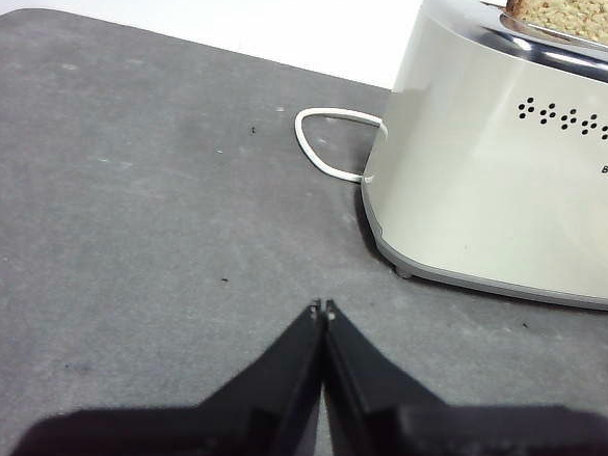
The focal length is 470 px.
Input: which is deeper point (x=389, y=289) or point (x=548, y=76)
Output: point (x=389, y=289)
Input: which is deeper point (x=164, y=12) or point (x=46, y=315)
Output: point (x=164, y=12)
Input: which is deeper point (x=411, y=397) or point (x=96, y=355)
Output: point (x=96, y=355)
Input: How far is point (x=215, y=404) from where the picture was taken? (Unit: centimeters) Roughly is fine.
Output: 8
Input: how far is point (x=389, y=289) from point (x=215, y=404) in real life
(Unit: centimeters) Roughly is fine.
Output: 27
